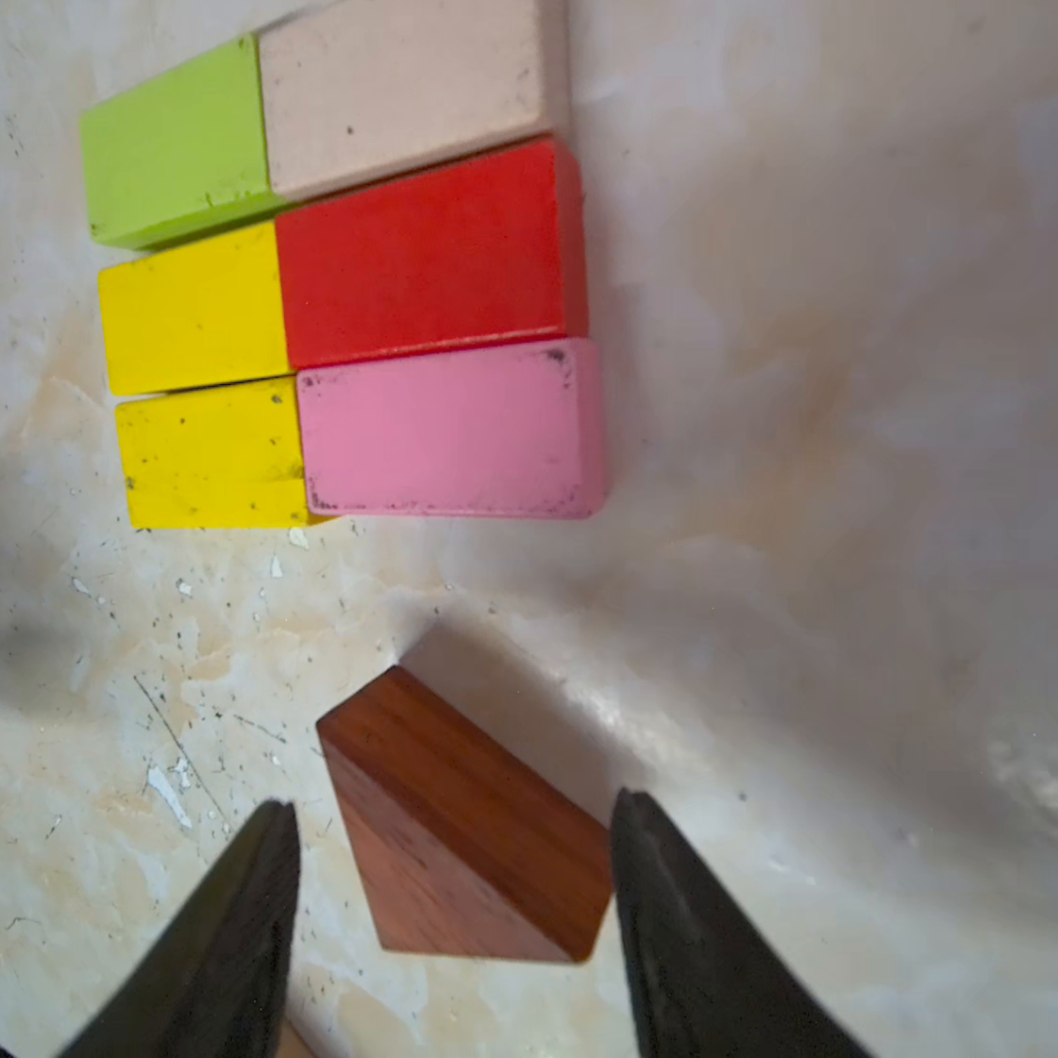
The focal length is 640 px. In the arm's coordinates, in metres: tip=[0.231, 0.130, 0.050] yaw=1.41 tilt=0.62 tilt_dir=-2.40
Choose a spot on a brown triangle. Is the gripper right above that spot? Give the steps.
Brown triangle: pixel (459, 829)
Where the gripper would land: (554, 715)
Error right in the image ≈ -0.008 m
Error up in the image ≈ -0.011 m
Image right, in the arm's axes = (cos(yaw), sin(yaw)) = (cos(1.41), sin(1.41)) = (0.160, 0.987)
Image up, in the arm's axes = (-sin(yaw), cos(yaw)) = (-0.987, 0.160)
Move = error right * image right + error up * image up = -0.008 * (0.160, 0.987) + (-0.011) * (-0.987, 0.160) = (0.010, -0.010) m
Goal = tip + move = (0.231, 0.130) + (0.010, -0.010) = (0.241, 0.120) m
Distance to move = sqrt(0.010^2 + (-0.010)^2) = 0.014 m
Lined up (within 0.02 m)? 0.014 < 0.02, so yes
